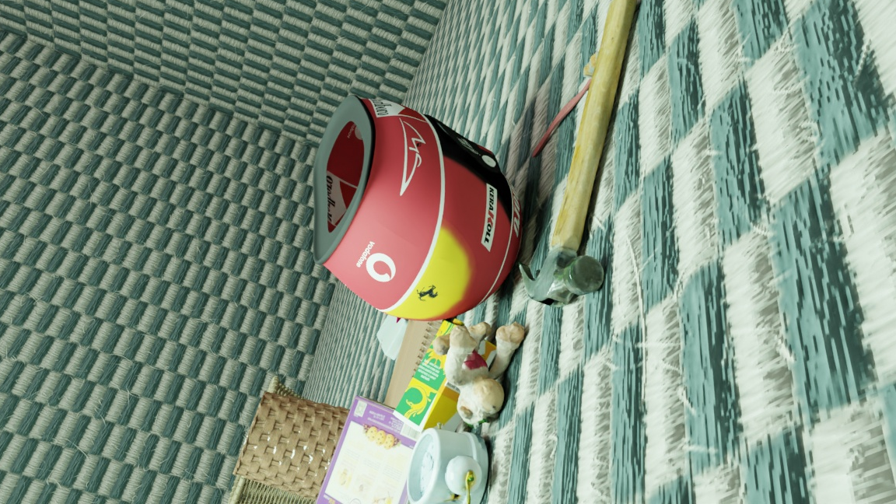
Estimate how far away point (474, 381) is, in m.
0.658
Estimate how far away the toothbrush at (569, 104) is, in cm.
81.7
